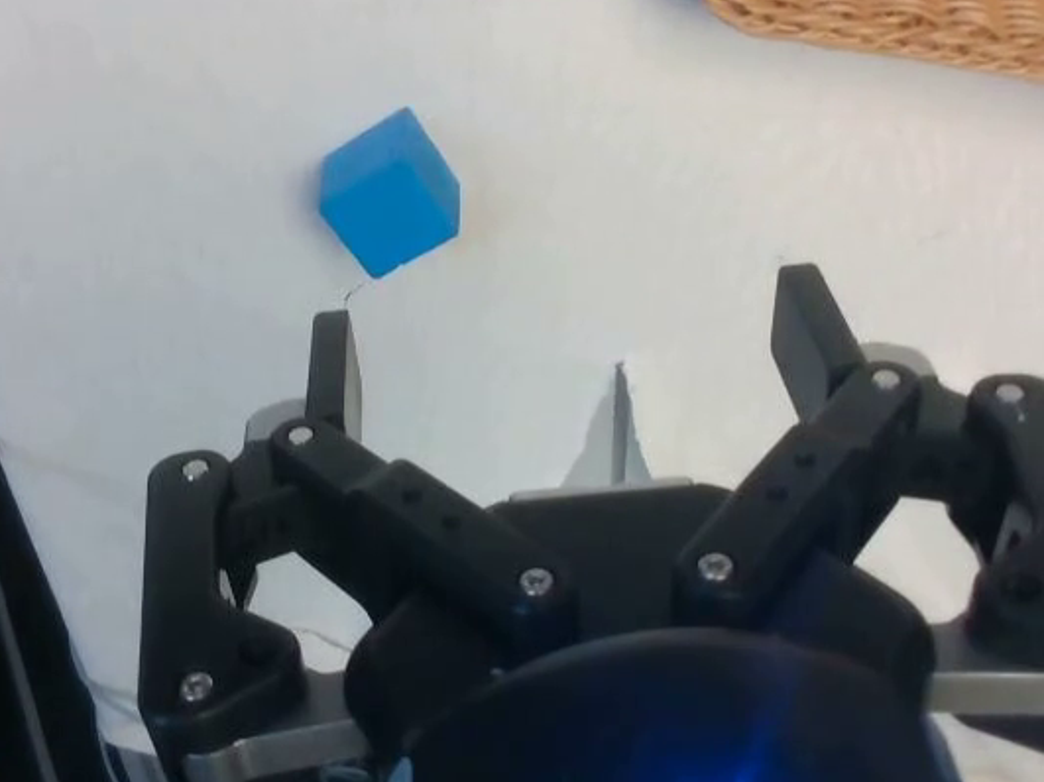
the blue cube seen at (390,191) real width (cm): 6.5
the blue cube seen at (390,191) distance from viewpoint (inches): 21.7
